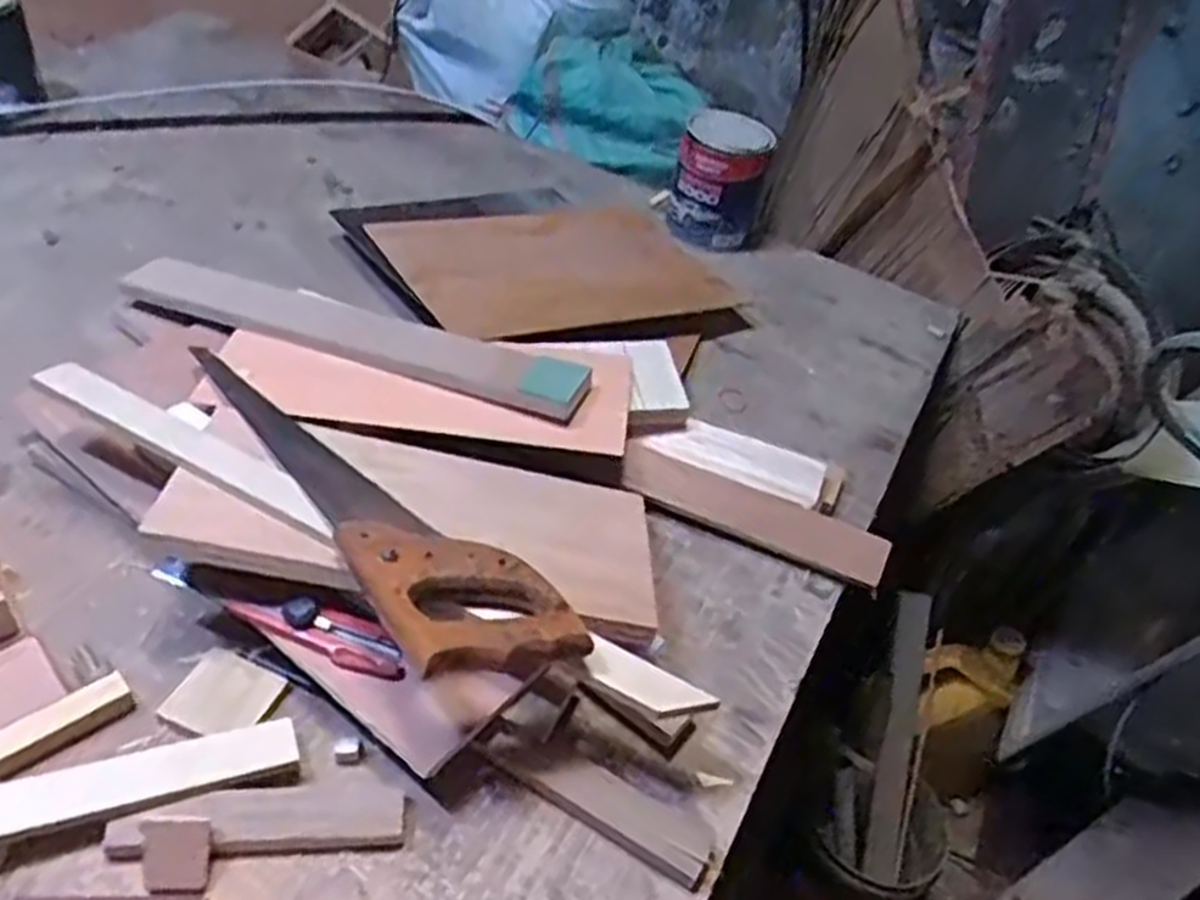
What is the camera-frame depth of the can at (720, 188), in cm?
109.7
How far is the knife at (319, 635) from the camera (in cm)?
61.6
